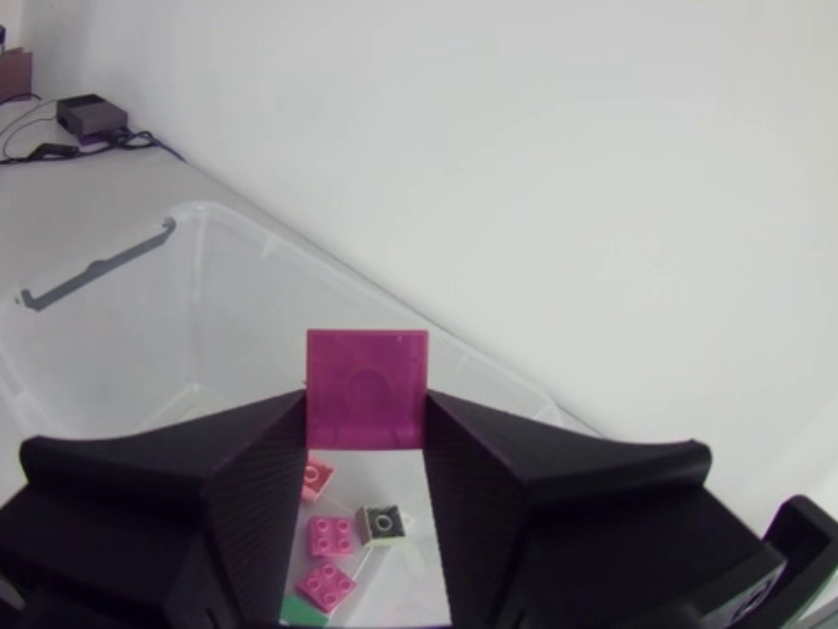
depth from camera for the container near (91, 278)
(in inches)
7.9 inches

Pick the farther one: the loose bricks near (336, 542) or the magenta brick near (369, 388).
the loose bricks

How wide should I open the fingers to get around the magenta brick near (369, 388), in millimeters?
31 millimeters

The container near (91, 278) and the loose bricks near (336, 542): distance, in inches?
9.9 inches

